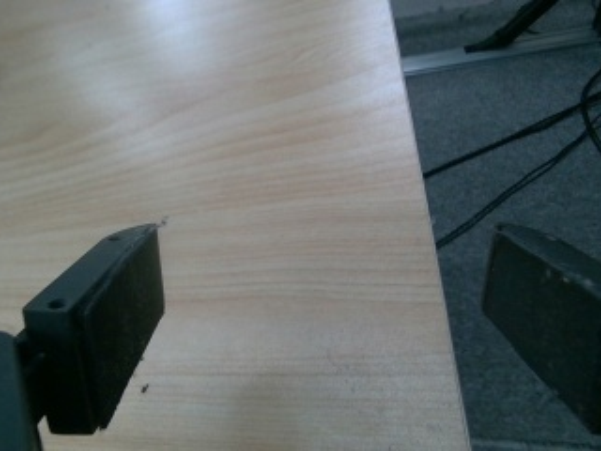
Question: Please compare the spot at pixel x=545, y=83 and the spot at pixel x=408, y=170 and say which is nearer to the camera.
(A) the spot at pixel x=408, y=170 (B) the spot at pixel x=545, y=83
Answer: A

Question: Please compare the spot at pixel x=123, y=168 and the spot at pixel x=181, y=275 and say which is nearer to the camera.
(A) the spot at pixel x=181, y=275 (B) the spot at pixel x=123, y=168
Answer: A

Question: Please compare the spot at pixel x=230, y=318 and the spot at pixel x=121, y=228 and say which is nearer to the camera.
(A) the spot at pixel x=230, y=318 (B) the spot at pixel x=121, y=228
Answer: A

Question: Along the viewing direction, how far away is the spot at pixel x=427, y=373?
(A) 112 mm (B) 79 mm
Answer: A

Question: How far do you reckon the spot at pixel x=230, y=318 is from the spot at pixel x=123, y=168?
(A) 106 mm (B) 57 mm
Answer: A

